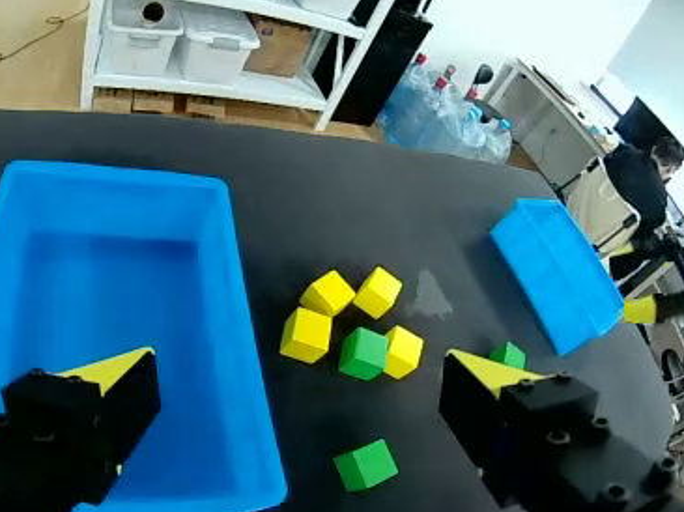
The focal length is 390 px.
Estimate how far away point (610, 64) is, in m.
2.44
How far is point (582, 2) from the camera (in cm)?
205.6
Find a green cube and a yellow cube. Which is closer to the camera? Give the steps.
Green cube: pixel (365, 466), depth ~ 22.7 cm
Yellow cube: pixel (307, 329), depth ~ 29.0 cm
Compare the depths: 22.7 < 29.0
Closer to the camera: green cube
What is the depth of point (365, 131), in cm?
208.6
